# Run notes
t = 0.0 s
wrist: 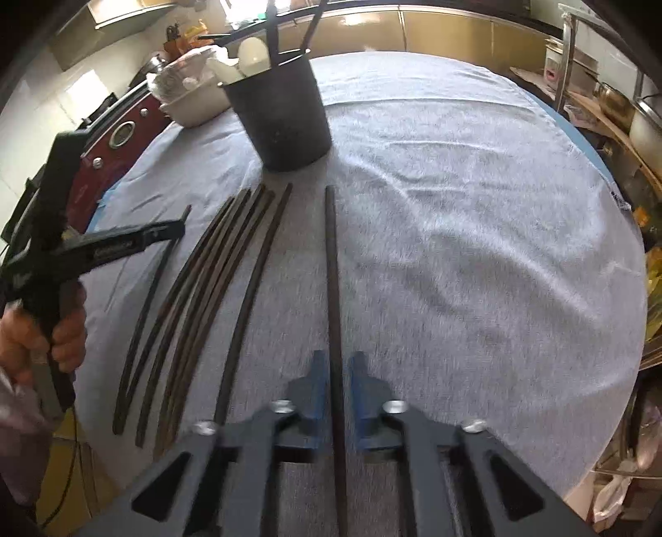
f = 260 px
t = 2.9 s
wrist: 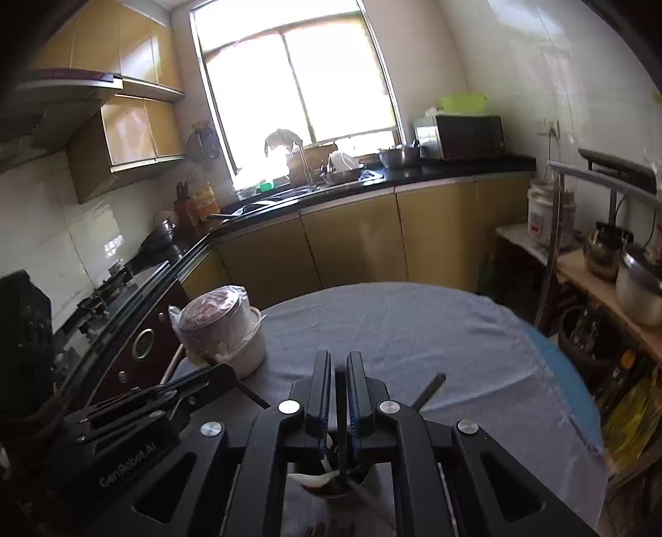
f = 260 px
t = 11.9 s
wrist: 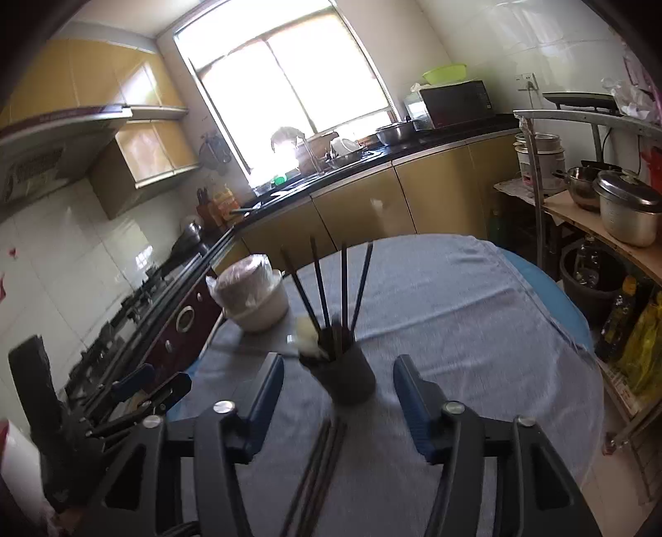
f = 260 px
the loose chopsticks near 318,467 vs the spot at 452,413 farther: The loose chopsticks near 318,467
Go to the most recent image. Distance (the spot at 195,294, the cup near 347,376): 0.707 m
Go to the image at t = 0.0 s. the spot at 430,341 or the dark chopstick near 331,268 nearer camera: The spot at 430,341
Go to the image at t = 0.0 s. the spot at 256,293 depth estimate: 0.165 m
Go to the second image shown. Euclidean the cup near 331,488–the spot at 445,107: 1.660 m
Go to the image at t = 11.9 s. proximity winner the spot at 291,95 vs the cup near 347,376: The cup near 347,376
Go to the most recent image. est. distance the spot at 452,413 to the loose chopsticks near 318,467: 0.296 m
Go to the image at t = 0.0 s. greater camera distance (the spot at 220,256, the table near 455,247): The spot at 220,256
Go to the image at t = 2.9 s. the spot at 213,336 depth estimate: 0.411 m
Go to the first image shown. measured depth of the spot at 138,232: 0.130 m
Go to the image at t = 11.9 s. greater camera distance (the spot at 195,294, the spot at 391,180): The spot at 391,180
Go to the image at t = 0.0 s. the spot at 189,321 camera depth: 0.167 m
